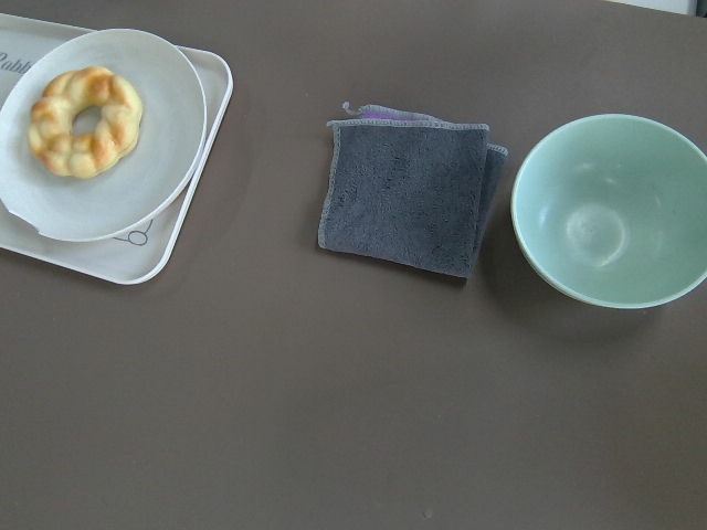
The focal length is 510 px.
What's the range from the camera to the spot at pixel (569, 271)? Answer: 362 millimeters
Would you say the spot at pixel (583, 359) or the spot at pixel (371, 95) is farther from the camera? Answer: the spot at pixel (371, 95)
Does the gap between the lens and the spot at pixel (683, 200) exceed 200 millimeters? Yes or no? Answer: yes
